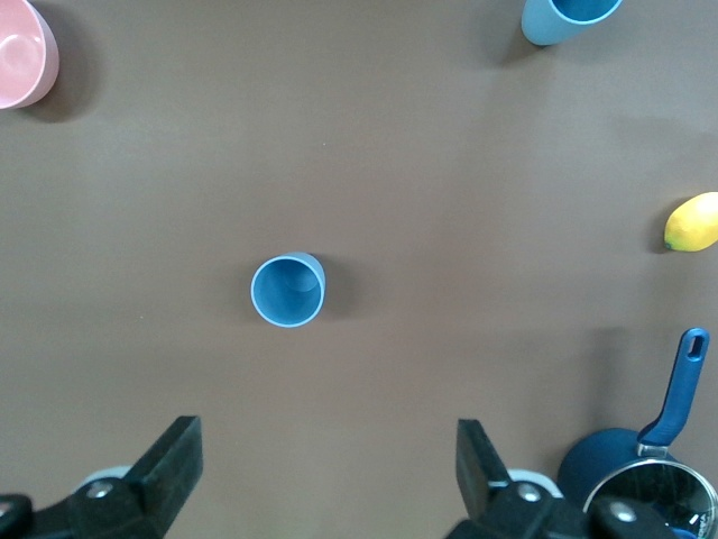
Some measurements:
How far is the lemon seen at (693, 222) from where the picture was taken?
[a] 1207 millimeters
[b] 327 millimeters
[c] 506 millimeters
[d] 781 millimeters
c
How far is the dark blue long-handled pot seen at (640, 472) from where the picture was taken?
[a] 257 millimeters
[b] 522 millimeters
b
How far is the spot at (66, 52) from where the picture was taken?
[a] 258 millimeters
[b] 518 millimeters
b
